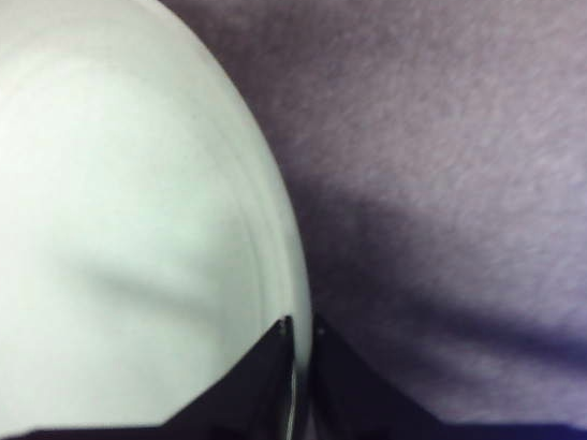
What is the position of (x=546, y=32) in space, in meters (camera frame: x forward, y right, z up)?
(0.120, 0.062, 0.046)

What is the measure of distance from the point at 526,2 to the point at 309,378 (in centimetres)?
10.5

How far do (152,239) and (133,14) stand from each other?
0.233 feet

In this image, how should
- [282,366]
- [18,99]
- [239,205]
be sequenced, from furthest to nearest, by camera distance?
1. [18,99]
2. [239,205]
3. [282,366]

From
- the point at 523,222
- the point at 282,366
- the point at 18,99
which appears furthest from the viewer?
the point at 18,99

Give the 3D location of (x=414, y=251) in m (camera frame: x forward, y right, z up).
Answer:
(0.135, 0.034, -0.009)

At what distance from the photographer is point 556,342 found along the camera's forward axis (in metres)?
0.122

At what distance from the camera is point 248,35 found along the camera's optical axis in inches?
5.98

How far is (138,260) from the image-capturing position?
169 mm

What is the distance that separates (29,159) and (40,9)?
53 mm

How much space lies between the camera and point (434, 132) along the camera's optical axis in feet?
0.432

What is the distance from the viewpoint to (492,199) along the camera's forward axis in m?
0.127

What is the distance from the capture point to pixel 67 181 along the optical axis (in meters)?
0.178

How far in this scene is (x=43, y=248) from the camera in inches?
7.37

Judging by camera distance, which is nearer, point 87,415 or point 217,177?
point 217,177

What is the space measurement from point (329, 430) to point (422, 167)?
0.243 feet

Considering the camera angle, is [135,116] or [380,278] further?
[135,116]

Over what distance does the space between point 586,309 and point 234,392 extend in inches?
3.50

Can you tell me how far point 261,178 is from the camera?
0.467 feet

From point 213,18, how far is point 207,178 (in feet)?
0.166

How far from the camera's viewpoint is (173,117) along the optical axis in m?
0.156

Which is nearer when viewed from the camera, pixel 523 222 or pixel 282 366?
pixel 282 366

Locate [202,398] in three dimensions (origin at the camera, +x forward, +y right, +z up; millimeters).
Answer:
(88, -16, -32)
